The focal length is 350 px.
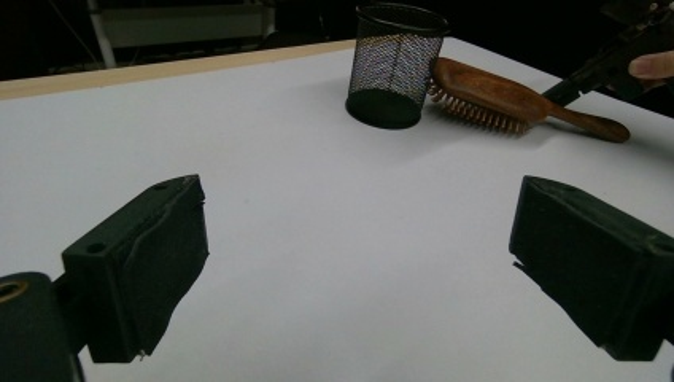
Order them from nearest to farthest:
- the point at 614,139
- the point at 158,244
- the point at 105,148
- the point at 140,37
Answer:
the point at 158,244 → the point at 105,148 → the point at 614,139 → the point at 140,37

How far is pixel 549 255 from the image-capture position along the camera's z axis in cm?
8.5

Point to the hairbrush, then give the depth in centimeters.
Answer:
(493, 91), 35.4 centimeters

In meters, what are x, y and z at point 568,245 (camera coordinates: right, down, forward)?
(0.054, 0.013, 0.079)

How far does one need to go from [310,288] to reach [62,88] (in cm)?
36.2

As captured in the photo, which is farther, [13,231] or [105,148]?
[105,148]

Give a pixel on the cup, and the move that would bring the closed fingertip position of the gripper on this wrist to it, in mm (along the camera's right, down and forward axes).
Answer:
(393, 64), offset (42, -117, 203)

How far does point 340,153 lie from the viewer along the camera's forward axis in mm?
308

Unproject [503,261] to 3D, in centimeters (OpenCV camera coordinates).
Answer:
(11.2, 4.8, 23.2)

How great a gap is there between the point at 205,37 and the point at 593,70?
1.653 m

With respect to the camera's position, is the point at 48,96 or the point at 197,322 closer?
the point at 197,322

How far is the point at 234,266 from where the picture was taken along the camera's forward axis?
203 mm

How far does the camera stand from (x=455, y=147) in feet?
1.125

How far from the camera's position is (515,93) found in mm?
357

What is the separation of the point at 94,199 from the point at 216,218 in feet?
0.272

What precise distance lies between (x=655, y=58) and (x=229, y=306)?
412 mm

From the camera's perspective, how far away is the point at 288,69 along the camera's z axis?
1.453 feet

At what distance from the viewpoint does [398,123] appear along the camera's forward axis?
0.351m

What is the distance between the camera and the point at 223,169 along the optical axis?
0.887 ft
